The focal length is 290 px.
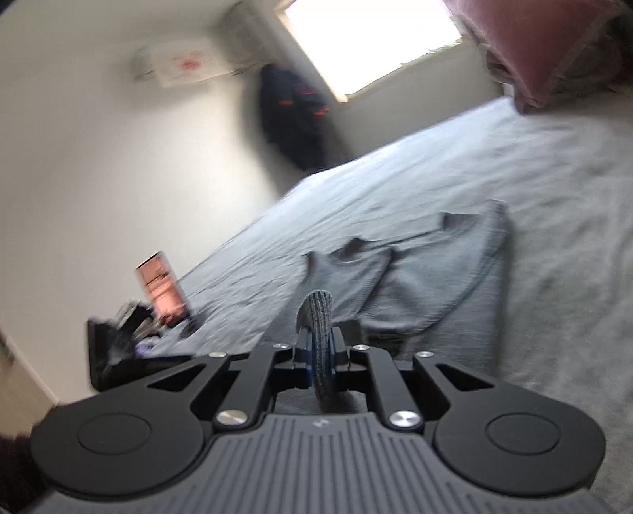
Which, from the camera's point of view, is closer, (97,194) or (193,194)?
(97,194)

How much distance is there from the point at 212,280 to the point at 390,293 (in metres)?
0.806

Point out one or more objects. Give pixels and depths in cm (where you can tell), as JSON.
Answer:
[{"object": "dark jacket", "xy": [297, 119], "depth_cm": 247.6}, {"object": "stand", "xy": [162, 289], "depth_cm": 60.4}, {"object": "window", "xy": [368, 40]}]

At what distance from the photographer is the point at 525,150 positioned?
0.473m

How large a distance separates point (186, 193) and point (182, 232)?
1.035ft

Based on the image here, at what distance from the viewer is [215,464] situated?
0.044m

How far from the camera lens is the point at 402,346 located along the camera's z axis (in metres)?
0.253

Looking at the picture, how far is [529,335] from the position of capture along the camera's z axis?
0.181m

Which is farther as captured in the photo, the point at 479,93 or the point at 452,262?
the point at 479,93

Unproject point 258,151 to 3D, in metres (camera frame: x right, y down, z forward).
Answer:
(-0.584, -1.064, 2.559)

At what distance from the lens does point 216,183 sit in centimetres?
224.4

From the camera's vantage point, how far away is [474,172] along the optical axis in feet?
1.745

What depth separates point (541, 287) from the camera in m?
0.209

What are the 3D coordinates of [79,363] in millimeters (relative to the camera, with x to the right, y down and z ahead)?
(-1541, 630, 1319)

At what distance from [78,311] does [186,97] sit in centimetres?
194.9

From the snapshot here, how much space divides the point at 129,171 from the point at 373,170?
1.747m

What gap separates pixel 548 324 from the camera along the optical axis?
6.95 inches

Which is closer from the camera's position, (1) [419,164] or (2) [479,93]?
(1) [419,164]
